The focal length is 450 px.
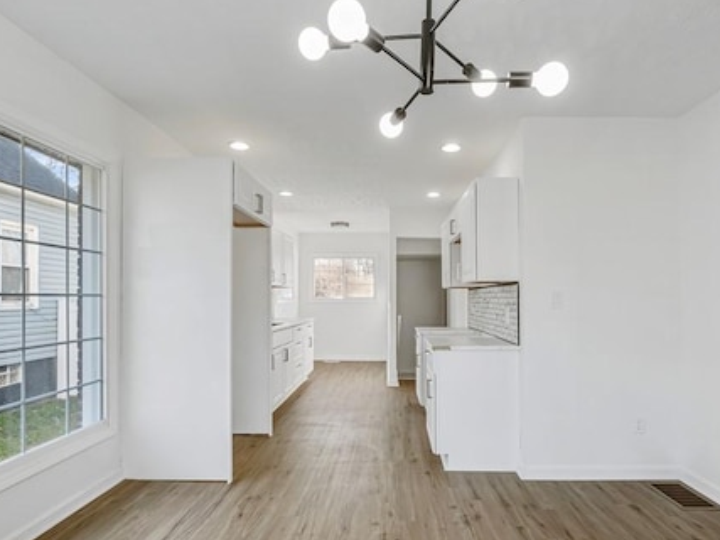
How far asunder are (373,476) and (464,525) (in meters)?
0.89

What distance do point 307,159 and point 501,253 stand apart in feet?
6.81

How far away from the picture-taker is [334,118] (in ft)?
11.1

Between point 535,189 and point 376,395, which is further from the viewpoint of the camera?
point 376,395

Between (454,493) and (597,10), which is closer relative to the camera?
(597,10)

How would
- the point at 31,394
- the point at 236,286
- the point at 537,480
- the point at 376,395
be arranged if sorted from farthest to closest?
the point at 376,395 → the point at 236,286 → the point at 537,480 → the point at 31,394

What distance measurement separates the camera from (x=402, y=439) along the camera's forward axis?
4077 millimetres

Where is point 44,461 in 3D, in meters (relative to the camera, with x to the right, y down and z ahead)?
(-1.74, 1.07, 2.55)

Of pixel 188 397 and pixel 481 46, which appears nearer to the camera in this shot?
pixel 481 46

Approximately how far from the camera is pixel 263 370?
434 centimetres

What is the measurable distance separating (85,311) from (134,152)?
1217 millimetres

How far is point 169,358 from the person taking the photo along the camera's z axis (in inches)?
128

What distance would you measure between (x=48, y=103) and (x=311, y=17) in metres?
1.59

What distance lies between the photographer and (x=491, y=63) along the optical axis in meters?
2.62

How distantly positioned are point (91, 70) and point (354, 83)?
157 centimetres

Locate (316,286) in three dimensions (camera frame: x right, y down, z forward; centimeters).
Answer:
(-85, 35, 915)

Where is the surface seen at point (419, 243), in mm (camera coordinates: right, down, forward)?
(934, -387, 7028)

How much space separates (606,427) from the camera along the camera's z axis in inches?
123

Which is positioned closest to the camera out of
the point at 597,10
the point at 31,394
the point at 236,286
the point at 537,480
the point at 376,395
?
the point at 597,10

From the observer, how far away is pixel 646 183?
128 inches

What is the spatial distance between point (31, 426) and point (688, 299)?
13.9 ft

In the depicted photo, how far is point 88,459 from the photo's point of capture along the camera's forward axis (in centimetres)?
291

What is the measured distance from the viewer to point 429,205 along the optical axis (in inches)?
257
